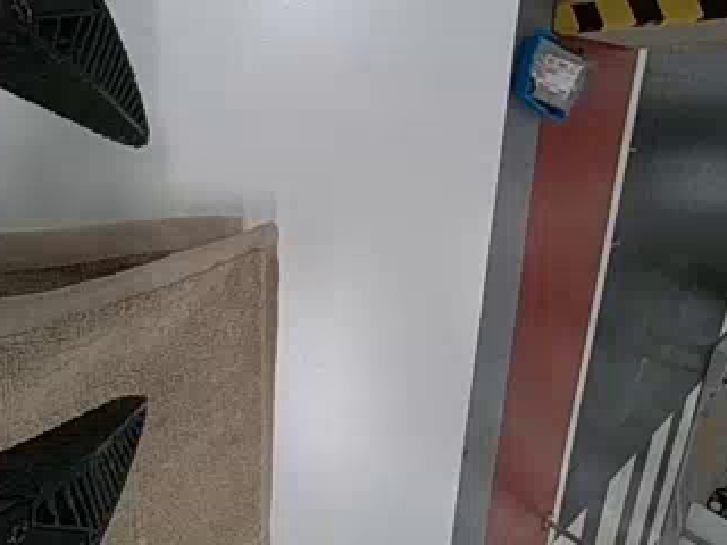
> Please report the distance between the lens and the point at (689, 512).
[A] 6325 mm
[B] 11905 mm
A
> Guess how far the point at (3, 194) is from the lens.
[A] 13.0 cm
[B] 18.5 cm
B
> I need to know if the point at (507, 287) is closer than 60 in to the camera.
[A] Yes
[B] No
B
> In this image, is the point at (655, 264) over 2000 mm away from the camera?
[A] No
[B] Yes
B
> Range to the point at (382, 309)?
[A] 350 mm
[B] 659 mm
A
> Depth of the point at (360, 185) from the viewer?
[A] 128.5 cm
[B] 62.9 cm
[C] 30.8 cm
C
